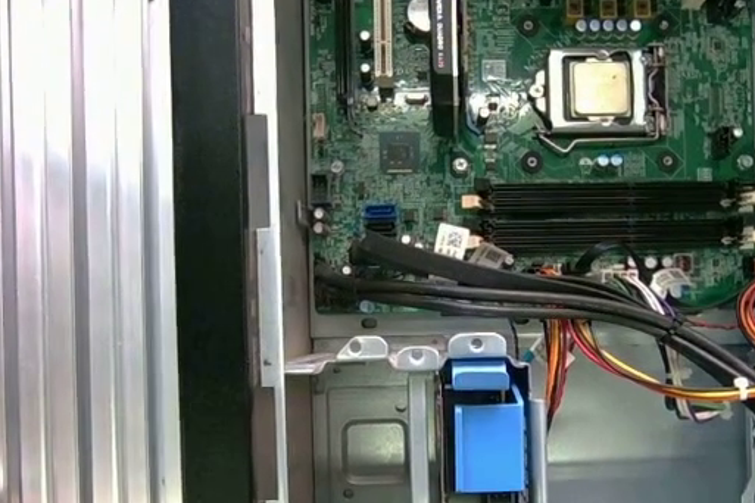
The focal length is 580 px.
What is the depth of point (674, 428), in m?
0.34
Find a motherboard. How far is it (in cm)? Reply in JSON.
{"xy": [511, 121], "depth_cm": 31.4}
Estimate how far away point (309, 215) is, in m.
0.31
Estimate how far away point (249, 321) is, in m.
0.16
